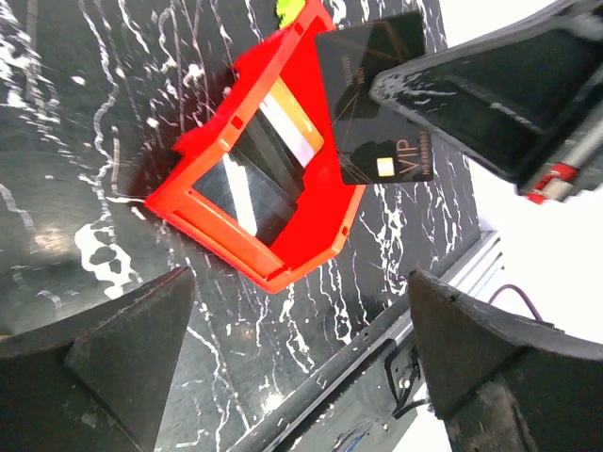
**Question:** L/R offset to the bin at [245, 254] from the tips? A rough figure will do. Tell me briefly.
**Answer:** 4 centimeters to the left, more or less.

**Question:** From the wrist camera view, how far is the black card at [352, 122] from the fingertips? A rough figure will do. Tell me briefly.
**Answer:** Around 10 centimeters, I'd say.

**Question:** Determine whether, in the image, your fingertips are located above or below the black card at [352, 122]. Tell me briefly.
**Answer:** In the image, the fingertips are below the black card at [352, 122].

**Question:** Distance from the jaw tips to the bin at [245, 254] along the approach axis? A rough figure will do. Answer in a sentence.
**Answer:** That'd be 7 centimeters.

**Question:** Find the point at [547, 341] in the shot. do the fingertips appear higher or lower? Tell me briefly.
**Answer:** In the shot, the fingertips appear higher than the point at [547, 341].

